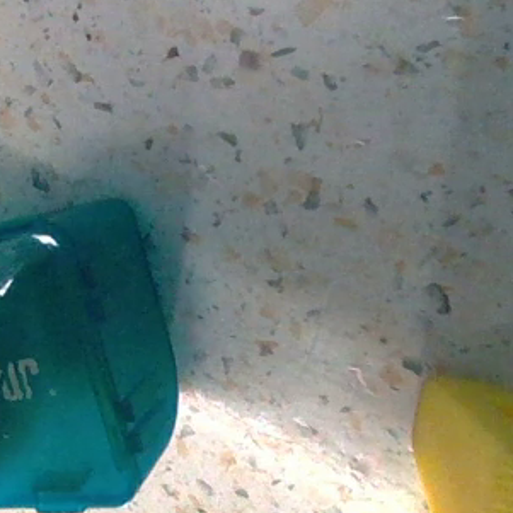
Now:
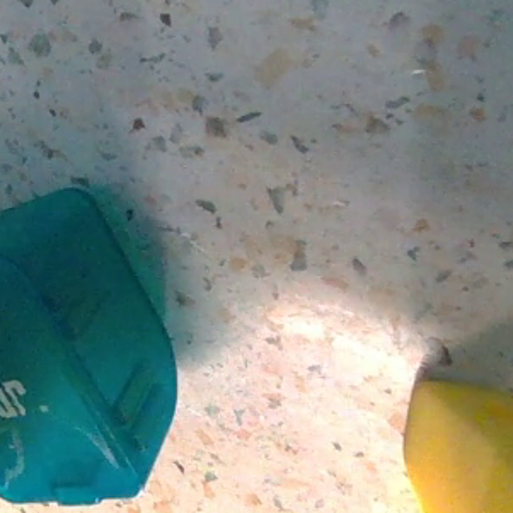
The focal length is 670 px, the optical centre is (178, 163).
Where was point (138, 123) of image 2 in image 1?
[173, 52]
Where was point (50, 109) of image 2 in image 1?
[86, 33]
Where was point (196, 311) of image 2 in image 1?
[201, 247]
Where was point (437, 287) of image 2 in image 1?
[445, 232]
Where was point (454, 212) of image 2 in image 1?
[469, 156]
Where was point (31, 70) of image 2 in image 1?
out of view
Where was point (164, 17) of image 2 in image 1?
out of view
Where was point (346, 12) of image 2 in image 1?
out of view
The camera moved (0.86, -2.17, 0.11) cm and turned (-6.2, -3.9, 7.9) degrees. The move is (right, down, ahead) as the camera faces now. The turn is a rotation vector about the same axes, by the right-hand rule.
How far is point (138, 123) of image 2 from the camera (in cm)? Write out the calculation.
Match in image 1: (173, 52)
Lens distortion: small
With the camera's turn undone = (173, 52) rotated by (6.2, 3.9, -7.9) degrees = (198, -25)
Disparity in y = -25 − 123 = -148 px
Pixels from centre = -25 − 163 = -188 px
Depth = (focal length × move down − pixels from centre × move ahead) / disparity = (670 × (-2.17) − (-188) × 0.11) / (-148) = (-1453.9 − (-20.68)) / (-148) = -1433.22 / (-148) = 9.7 cm
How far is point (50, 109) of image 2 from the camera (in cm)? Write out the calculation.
Match in image 1: (86, 33)
Lens distortion: small
With the camera's turn undone = (86, 33) rotated by (6.2, 3.9, -7.9) degrees = (108, -31)
Disparity in y = -31 − 109 = -140 px
Pixels from centre = -31 − 163 = -194 px
Depth = (focal length × move down − pixels from centre × move ahead) / disparity = (670 × (-2.17) − (-194) × 0.11) / (-140) = (-1453.9 − (-21.34)) / (-140) = -1432.56 / (-140) = 10.2 cm
